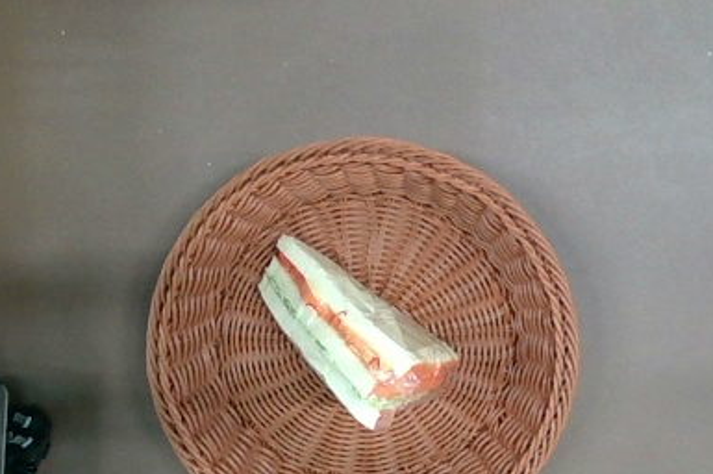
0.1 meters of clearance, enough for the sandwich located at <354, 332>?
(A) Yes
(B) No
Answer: (A)
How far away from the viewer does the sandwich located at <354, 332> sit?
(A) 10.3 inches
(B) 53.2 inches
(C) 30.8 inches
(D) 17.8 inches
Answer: (D)
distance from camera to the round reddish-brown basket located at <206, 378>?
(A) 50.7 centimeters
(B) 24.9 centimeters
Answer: (A)
